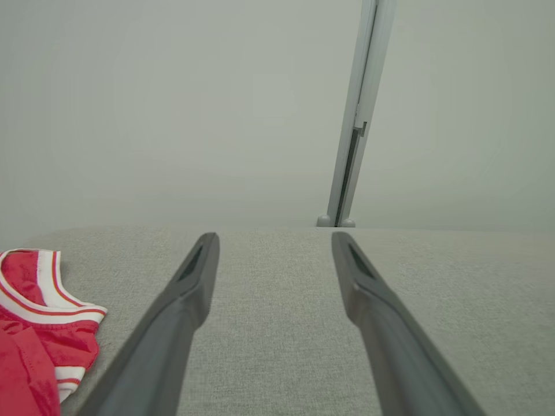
From where the picture was taken, the spot at pixel (10, 95) is about 63.0 centimeters away.
The estimated distance from the spot at pixel (315, 134) to the spot at pixel (399, 191) is 28.4 centimeters.
Judging by eye, the spot at pixel (315, 134) is 71.3 centimeters from the camera.
Of the spot at pixel (352, 263) and the spot at pixel (147, 33), the more distant from the viewpoint is the spot at pixel (147, 33).
Between the spot at pixel (387, 267) and the spot at pixel (44, 331), the one more in the foreground is the spot at pixel (44, 331).
The distance between the lens and the spot at pixel (399, 191) is 77.5 centimeters.
